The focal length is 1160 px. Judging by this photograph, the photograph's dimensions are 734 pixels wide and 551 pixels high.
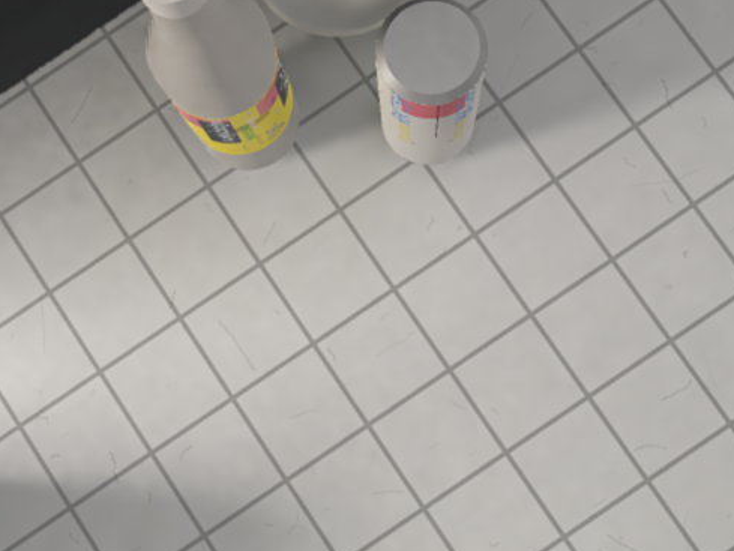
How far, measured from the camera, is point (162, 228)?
26.56 inches

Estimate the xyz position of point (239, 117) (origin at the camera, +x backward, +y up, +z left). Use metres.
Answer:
(-0.569, 0.078, 0.063)

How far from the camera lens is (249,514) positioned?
652 mm

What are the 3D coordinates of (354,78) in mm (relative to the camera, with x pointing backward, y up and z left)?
(-682, 116, 7)

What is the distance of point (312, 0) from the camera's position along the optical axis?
684mm

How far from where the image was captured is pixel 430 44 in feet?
1.785

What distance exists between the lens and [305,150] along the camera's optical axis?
0.677m

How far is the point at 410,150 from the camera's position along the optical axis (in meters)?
0.643

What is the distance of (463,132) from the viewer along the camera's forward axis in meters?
0.626

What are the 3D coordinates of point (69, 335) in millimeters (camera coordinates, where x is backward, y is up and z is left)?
(-669, -35, 173)

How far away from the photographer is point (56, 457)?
2.165 ft

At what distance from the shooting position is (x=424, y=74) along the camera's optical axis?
0.542 m
